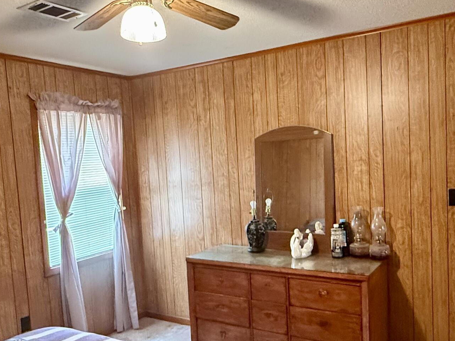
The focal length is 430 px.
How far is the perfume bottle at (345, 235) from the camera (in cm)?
319.0
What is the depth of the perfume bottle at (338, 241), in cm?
313.7
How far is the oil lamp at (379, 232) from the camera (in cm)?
303.7
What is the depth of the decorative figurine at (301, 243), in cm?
319.6
